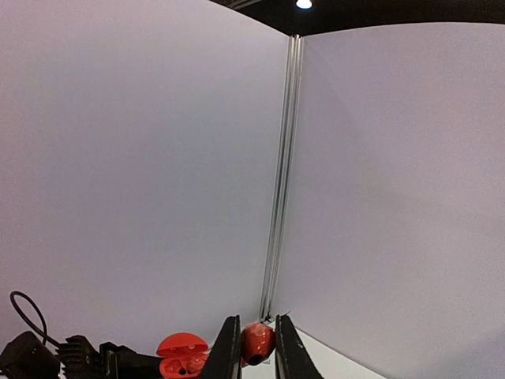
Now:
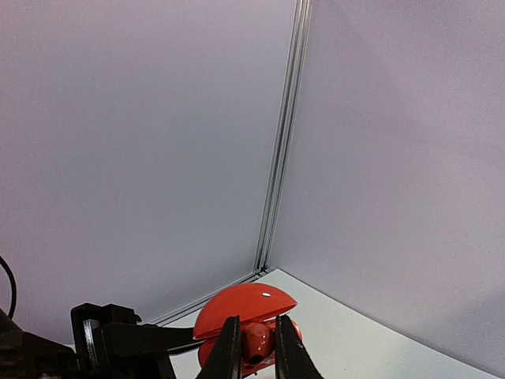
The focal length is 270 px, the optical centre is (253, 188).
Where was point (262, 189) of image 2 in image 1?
[262, 250]
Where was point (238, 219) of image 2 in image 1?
[241, 278]
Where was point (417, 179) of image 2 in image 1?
[397, 244]
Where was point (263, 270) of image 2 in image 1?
[266, 319]
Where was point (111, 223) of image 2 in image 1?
[129, 291]
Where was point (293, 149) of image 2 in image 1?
[289, 214]
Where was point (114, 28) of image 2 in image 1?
[116, 137]
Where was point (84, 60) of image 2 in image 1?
[94, 167]
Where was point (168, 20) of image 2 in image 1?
[162, 120]
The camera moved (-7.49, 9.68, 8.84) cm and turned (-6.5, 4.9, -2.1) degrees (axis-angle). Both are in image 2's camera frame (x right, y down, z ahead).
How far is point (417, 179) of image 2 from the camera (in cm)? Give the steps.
Same point in image 1: (397, 244)
Lens distortion: too large to triangulate
Estimated depth ≈ 52.8 cm
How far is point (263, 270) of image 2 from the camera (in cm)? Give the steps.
Same point in image 1: (266, 319)
Lens distortion: too large to triangulate
Estimated depth ≈ 87.1 cm
